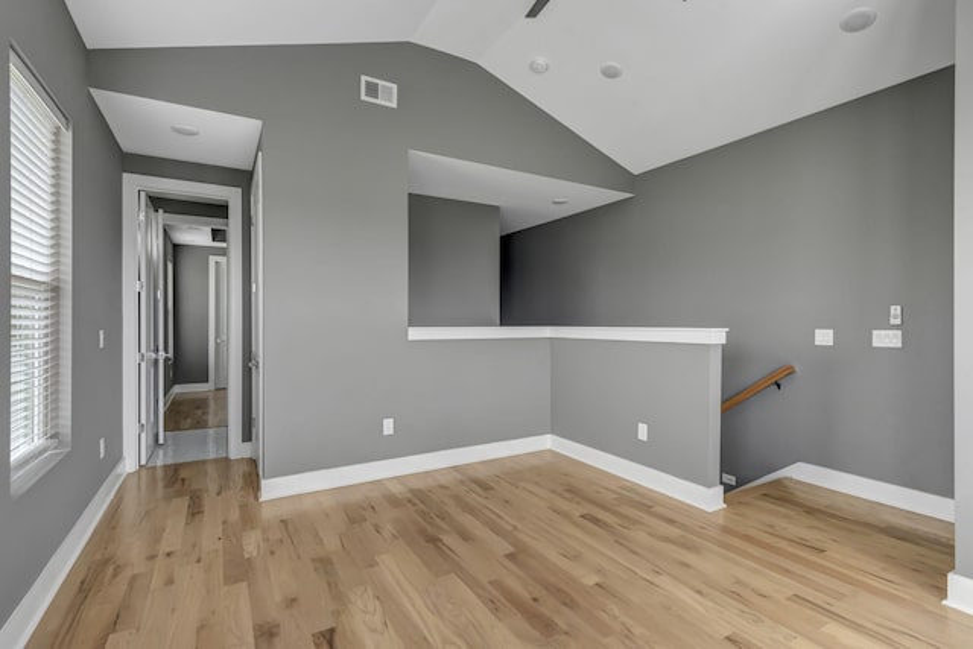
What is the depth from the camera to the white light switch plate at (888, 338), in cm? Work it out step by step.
Opposite edges: (871, 338), (902, 338)
Actual span across the line of sight ≈ 20.0 cm
Apparent span = 902 - 871 = 31 px
Focal length ≈ 490 px
Distance = focal length × actual span / apparent span = 490 × 20.0 / 31 = 316.1 cm
